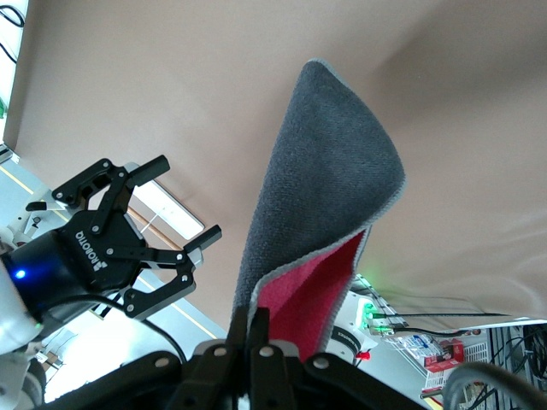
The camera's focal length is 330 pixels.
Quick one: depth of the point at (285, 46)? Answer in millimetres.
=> 538
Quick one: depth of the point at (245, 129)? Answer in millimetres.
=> 676
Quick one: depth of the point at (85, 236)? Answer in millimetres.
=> 300
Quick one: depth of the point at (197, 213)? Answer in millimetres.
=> 926
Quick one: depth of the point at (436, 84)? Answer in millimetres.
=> 490
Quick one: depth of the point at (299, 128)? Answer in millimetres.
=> 203
